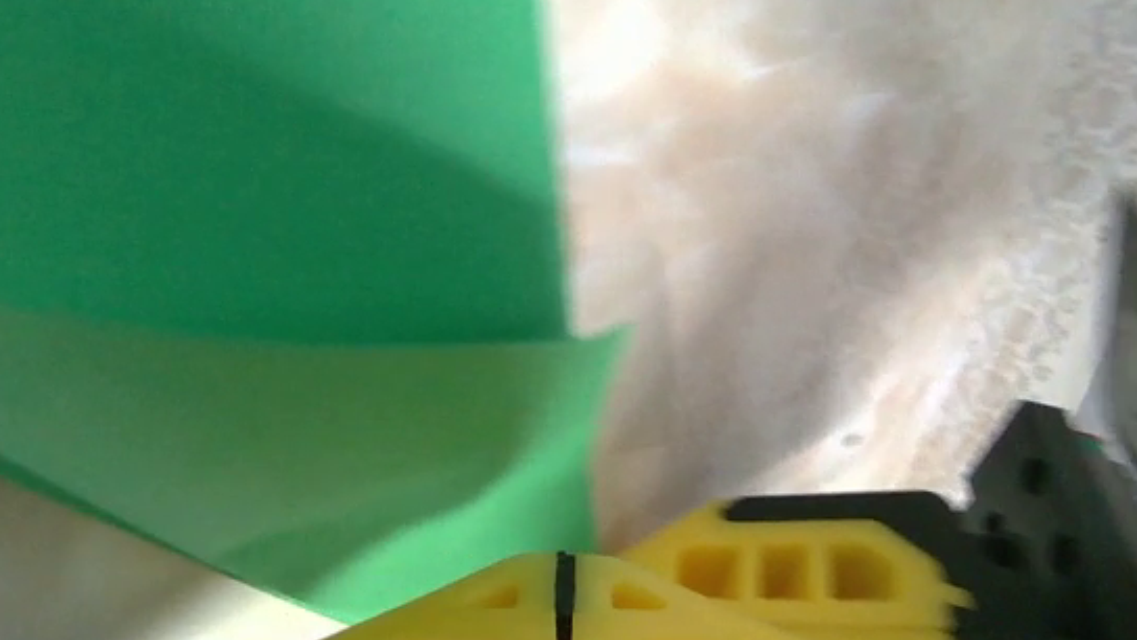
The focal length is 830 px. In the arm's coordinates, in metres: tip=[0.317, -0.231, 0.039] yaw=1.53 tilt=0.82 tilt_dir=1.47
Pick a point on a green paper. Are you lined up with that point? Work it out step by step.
Green paper: pixel (347, 480)
Going straight down, the gripper lands at: (430, 496)
Error right in the picture ≈ -0.011 m
Error up in the picture ≈ 0.010 m
Picture right, in the arm's axes = (cos(yaw), sin(yaw)) = (cos(1.53), sin(1.53)) = (0.041, 0.999)
Picture up, in the arm's axes = (-sin(yaw), cos(yaw)) = (-0.999, 0.041)
Move = error right × picture right + error up × picture up = -0.011 × (0.041, 0.999) + 0.010 × (-0.999, 0.041) = (-0.010, -0.011) m
Goal = tip + move = (0.317, -0.231) + (-0.010, -0.011) = (0.307, -0.242) m
Length of the move = √((-0.010)² + (-0.011)²) = 0.015 m
Lined up (within 0.02 m)? 0.015 < 0.02, so yes
